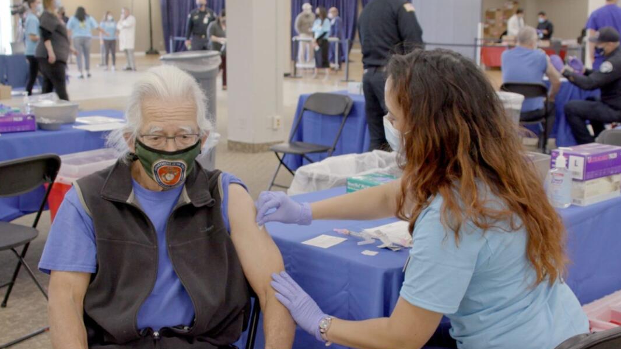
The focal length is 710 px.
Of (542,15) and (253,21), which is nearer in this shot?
(253,21)

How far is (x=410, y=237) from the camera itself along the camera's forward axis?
1.87 meters

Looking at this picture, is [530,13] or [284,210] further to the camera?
[530,13]

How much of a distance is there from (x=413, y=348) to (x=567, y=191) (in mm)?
1057

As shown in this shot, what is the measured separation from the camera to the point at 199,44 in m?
12.0

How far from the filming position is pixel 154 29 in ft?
78.0

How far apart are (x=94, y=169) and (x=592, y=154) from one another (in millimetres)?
2164

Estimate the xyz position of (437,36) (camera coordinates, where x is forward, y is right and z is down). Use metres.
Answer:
(15.27, 2.73, -2.97)

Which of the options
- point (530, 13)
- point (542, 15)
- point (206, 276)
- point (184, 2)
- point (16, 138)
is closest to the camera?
point (206, 276)

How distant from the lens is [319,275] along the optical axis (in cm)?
182

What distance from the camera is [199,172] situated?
1.77 metres

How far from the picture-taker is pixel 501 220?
4.50 feet

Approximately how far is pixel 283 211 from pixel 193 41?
10.6 metres

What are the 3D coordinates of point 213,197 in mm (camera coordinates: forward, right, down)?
(1743, -238, 57)

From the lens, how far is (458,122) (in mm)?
1375

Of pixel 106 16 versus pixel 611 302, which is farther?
pixel 106 16

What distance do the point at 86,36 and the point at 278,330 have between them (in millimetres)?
13666

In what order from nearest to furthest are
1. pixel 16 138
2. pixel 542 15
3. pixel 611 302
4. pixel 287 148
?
pixel 611 302 → pixel 16 138 → pixel 287 148 → pixel 542 15

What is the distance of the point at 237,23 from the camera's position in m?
6.60

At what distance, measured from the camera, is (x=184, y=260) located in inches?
65.5

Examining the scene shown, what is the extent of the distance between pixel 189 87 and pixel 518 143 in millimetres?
784

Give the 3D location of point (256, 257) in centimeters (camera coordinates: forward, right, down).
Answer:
(174, -13, 20)

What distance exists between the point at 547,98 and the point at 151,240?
501cm
